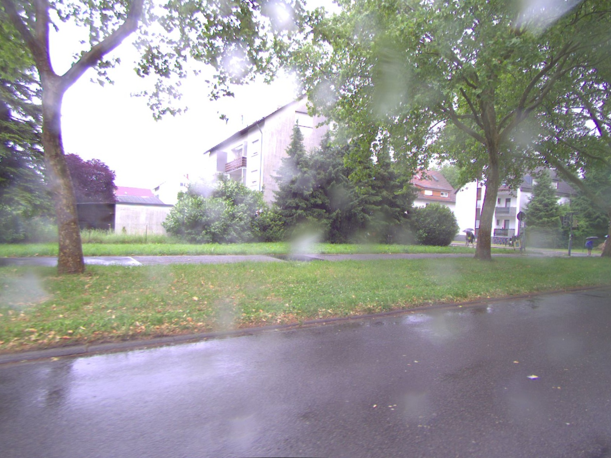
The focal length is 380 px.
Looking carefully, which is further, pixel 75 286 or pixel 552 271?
pixel 552 271

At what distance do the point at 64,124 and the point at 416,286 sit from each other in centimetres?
827

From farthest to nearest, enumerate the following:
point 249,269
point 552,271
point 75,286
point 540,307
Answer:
1. point 552,271
2. point 249,269
3. point 540,307
4. point 75,286

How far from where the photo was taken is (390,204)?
35.0m

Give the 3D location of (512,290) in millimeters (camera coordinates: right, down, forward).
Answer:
(5251, 1511, 9871)

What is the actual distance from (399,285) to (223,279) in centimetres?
402

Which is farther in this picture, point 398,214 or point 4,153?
point 398,214

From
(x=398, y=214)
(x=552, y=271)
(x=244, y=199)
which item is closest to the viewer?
(x=552, y=271)

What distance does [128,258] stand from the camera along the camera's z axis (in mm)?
10087

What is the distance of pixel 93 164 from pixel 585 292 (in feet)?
171

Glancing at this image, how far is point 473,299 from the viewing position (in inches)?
338

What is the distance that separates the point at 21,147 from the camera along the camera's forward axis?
17336mm

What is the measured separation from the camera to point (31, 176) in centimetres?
1772

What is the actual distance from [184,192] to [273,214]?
7.23 meters

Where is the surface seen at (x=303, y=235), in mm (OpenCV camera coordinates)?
(-235, 498, 29482)

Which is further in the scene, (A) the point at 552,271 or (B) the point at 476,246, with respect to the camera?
(B) the point at 476,246

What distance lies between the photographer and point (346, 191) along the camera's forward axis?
100ft

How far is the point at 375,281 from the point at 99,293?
19.0ft

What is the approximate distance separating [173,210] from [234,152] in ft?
63.9

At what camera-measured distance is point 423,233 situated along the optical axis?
3536 centimetres

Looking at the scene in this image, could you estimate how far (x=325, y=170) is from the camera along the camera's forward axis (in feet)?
99.8

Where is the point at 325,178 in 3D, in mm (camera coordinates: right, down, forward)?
(1585, -4067, 31279)

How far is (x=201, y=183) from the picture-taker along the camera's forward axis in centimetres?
2548
